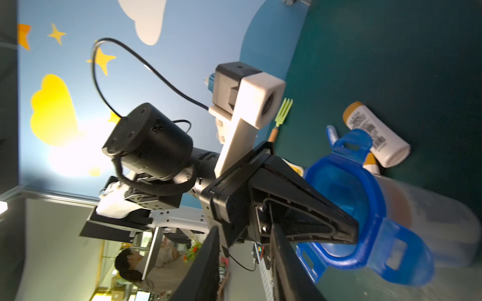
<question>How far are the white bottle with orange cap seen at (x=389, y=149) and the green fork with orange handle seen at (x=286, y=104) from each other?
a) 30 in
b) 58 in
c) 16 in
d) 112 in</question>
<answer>c)</answer>
